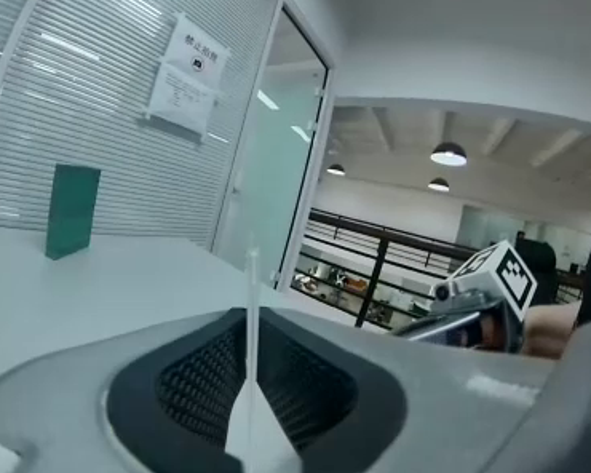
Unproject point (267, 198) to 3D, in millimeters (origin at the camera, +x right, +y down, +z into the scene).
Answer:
(-203, -274, 1752)

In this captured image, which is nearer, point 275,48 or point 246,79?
point 246,79

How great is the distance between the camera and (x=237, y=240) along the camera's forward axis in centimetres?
158.3

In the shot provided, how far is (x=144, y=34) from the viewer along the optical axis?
24.09 inches

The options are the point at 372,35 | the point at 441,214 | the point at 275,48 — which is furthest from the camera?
the point at 441,214

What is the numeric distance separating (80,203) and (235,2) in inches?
49.97

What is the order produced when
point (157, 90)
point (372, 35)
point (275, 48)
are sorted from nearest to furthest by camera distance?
point (157, 90), point (275, 48), point (372, 35)

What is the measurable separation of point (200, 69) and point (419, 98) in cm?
180.9

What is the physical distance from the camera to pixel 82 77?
503 mm

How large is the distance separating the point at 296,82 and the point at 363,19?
1333 mm

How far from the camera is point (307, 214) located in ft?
7.25

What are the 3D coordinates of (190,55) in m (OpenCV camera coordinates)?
(-0.443, -0.792, 0.804)

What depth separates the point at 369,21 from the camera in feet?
6.28

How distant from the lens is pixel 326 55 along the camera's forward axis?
1.79m

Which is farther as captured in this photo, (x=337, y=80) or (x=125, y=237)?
(x=337, y=80)

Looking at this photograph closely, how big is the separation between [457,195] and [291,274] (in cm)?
461.4

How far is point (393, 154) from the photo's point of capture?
5.05 m

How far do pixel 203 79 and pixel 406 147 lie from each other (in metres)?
5.11

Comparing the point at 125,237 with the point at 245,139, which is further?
the point at 245,139

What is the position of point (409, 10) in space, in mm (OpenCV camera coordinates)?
(1279, -2187, 1732)

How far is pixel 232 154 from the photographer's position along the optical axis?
4.082 feet

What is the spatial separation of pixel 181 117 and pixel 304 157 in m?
1.32

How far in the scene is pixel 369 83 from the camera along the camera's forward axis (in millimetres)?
1948
